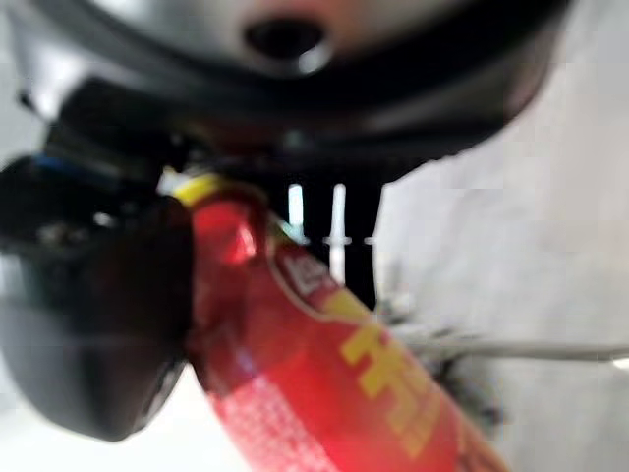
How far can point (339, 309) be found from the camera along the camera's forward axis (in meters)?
0.076

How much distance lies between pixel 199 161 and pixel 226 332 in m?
0.041

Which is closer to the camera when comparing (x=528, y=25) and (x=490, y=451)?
(x=528, y=25)

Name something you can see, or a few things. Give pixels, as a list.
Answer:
- red can [334, 374]

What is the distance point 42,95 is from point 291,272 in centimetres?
5.7

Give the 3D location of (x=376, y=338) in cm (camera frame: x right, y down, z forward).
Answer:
(1.6, 2.4, 7.6)

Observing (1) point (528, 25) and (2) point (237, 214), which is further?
(2) point (237, 214)

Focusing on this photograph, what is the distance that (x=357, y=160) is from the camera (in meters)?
0.066

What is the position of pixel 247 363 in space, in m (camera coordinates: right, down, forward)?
(-0.016, 0.028, 0.070)

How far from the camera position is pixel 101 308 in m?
0.050

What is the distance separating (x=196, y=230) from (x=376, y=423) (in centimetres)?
6.3

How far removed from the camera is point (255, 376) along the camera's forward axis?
69 mm

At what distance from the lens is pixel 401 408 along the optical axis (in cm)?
6.9

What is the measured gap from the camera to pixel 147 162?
0.180 ft

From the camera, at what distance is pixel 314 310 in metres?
0.073

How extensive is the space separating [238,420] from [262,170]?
0.195 ft

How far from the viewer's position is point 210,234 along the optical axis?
0.256ft
